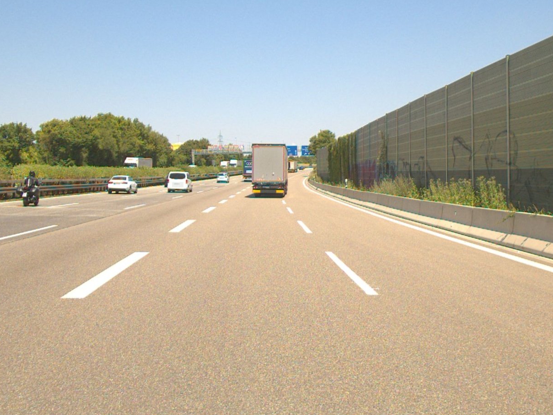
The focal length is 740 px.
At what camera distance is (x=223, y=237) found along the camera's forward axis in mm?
19611

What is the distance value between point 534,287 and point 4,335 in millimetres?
7383

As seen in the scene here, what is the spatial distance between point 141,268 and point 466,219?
41.9 feet

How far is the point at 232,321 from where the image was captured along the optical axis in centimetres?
817

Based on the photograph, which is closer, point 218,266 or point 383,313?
point 383,313

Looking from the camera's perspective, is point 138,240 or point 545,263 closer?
point 545,263

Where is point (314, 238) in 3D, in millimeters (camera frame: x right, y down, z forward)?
(993, 777, 19273)

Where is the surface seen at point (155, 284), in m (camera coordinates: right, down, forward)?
(-1.76, 1.07, 10.89)

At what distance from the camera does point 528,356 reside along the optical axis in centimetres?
655

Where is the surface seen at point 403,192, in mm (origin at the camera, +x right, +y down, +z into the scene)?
(6224, -696, 36085)

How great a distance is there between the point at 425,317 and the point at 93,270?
6.42 metres

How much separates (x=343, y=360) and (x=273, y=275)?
5653mm

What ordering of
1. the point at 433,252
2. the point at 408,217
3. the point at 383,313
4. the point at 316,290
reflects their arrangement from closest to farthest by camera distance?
the point at 383,313 → the point at 316,290 → the point at 433,252 → the point at 408,217

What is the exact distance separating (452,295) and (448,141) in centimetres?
2273

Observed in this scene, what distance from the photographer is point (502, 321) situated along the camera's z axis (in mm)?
8197

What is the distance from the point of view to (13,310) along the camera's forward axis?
8.76 m

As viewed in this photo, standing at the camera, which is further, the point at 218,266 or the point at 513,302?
the point at 218,266

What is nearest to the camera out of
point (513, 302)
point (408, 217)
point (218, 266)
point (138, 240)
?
point (513, 302)

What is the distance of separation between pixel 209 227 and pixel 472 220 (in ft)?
26.7

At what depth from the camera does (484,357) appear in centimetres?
658

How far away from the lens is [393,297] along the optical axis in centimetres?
984

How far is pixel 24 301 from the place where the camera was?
30.6 feet

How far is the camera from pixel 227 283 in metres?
11.0
